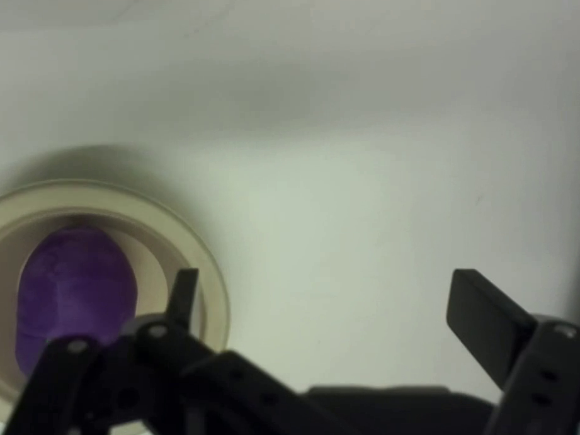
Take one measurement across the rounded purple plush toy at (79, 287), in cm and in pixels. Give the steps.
Real span ≈ 6.1 cm
Opposite edges: (17, 314), (130, 266)
Apparent span = √((130 − 17)² + (314 − 266)²) = 123 px
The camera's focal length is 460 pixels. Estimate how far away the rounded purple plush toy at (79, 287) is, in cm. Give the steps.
Depth = focal length × real span ÷ apparent span = 460 × 6.1 ÷ 123 = 22.8 cm
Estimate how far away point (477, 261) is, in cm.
31.2
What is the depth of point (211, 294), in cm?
26.2
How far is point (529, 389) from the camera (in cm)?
8.8
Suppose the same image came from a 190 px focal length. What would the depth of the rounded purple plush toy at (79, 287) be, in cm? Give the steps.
Depth = focal length × real span ÷ apparent span = 190 × 6.1 ÷ 123 = 9.4 cm
